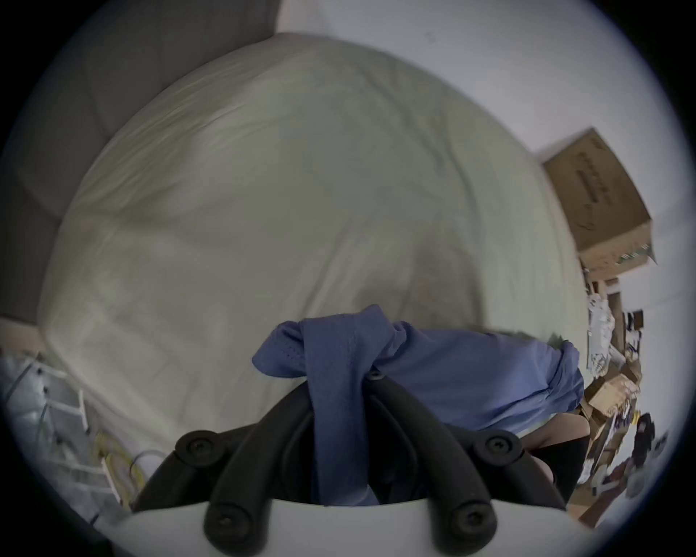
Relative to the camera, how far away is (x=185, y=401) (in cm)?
11.8

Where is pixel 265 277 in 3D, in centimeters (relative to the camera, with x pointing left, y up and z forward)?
(6.9, 0.2, 16.4)

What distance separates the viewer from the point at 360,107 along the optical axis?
270 millimetres

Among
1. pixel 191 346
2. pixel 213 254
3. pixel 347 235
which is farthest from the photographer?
pixel 347 235

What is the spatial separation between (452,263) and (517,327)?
16.2 centimetres

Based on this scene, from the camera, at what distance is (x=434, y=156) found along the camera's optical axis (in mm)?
281

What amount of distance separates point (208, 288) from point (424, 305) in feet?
0.662

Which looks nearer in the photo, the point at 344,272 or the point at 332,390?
the point at 332,390

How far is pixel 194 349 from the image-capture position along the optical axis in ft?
0.434

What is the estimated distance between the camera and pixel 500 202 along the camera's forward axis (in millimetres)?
312

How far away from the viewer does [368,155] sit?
235 mm

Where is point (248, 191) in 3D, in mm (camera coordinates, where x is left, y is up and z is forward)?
(99, 87, 177)

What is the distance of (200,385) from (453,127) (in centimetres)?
61.9

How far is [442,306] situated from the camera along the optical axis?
205 millimetres

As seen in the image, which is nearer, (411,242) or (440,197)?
(411,242)

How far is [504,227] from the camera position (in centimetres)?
29.1

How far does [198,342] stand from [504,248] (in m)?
0.413

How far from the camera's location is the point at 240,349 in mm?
144

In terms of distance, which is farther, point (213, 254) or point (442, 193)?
point (442, 193)

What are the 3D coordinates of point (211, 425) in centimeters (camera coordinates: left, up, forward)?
(11.5, -12.3, 11.9)

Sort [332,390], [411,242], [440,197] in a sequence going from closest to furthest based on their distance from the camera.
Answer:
[332,390]
[411,242]
[440,197]

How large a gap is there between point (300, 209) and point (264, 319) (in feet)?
0.350

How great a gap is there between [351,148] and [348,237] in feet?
0.434
